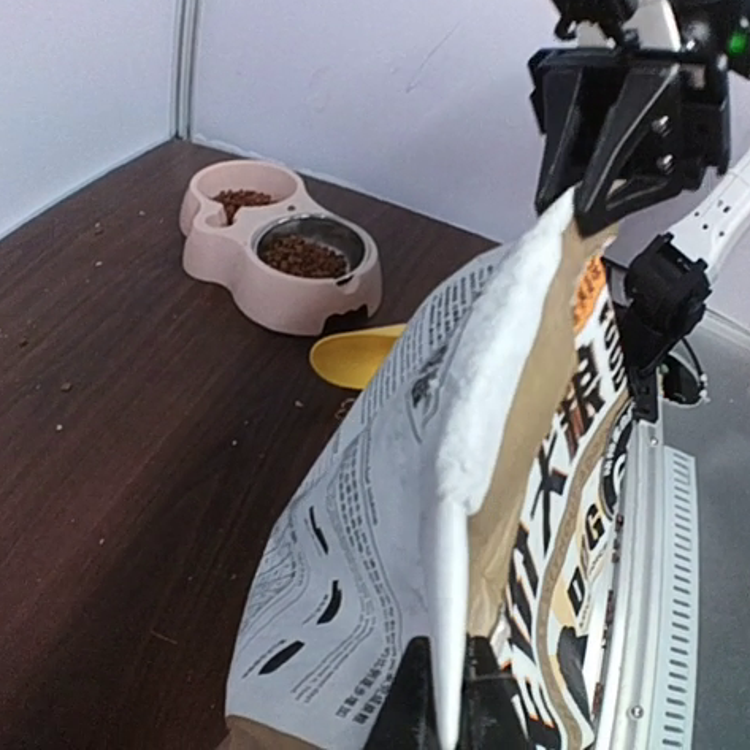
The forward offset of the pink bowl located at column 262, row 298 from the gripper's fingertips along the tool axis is 15.8 in.
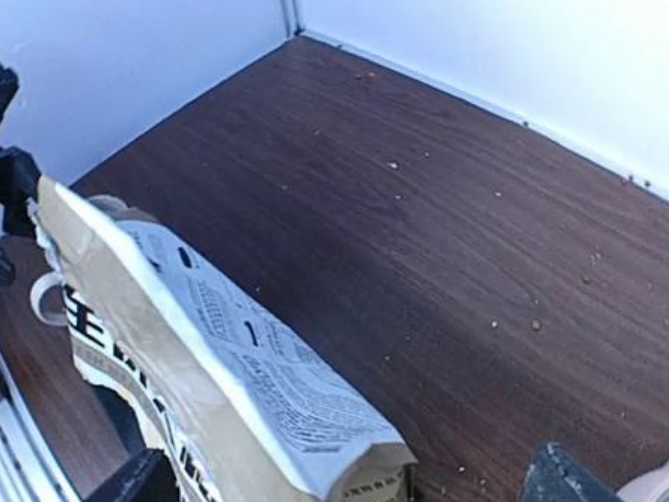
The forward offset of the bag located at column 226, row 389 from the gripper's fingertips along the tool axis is 3.0 in.
